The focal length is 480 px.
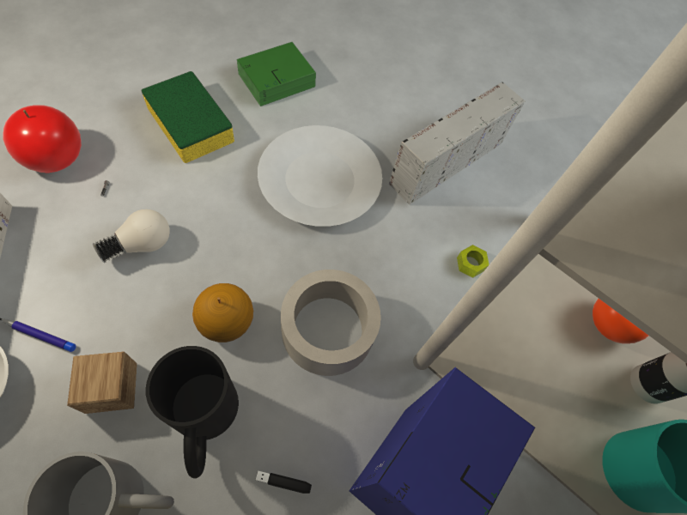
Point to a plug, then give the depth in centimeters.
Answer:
[284,482], 45.0 centimeters

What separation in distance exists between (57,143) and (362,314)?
39.9 centimetres

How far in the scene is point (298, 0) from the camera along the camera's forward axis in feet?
2.60

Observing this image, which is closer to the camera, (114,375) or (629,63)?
(114,375)

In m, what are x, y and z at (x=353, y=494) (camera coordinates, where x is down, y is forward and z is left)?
(0.227, 0.458, -0.009)

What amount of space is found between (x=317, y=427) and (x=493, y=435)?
21.0 centimetres

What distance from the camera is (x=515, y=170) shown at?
668mm

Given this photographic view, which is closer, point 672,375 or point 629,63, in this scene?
point 672,375

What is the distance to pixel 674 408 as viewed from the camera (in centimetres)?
52.5

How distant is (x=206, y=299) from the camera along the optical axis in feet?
1.57

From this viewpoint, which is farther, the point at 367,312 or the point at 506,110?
the point at 506,110

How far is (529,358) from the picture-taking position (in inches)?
21.09

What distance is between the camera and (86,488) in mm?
439

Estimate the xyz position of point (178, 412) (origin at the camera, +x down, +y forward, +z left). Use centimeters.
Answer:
(15.4, 47.6, 16.4)

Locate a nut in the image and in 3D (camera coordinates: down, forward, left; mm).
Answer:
[477, 256], at (-2, 588, -165)

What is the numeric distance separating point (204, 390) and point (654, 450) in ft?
1.39

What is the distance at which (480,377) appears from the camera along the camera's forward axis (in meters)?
0.52

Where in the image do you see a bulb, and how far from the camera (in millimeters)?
(136,235), 520 millimeters

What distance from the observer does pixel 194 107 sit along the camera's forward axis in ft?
2.04

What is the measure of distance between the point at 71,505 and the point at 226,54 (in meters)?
0.60

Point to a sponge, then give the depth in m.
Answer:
[188, 116], 0.613 m
